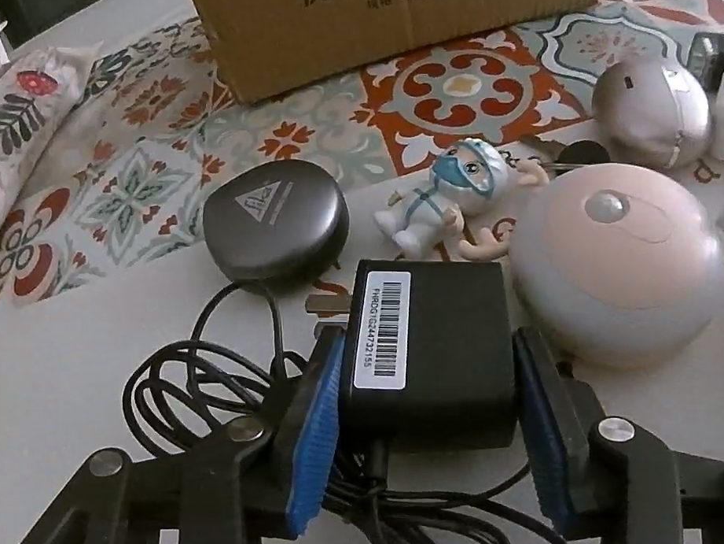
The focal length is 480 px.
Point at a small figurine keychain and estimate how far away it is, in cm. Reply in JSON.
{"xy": [472, 174], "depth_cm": 16.5}
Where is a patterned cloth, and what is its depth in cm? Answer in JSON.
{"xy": [118, 191], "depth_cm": 22.7}
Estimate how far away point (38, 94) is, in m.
0.262
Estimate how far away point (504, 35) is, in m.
0.265
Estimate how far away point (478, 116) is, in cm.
22.1
